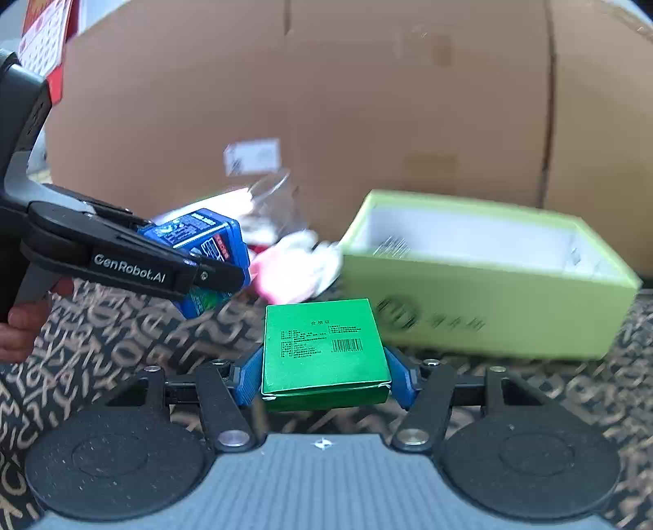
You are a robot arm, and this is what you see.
How far does the surface at [240, 96] sit from the surface at [168, 67], in metres? Reply in plain English.
That's roughly 0.145 m.
The surface at [536, 317] is how far from the camera, in metres? Reply in plain English.
Estimated at 0.186 m.
Depth reading at the surface at [204, 261], in metres? Reply in plain English.
It's 0.157 m away.
Is it the surface at [423, 104] or the surface at [161, 78] that's closer to the camera? Reply in plain English.
The surface at [423, 104] is nearer.
How far into the scene is the surface at [240, 96], counting from the camera, in metres? Reply in plain English.
0.334 m or so.
How far is the surface at [168, 67] from me, looking through this camera, in metres? Reply in plain English.
0.327 m from the camera.
Depth reading at the surface at [280, 60], in metres? Reply in plain English.
Maybe 0.299 m.
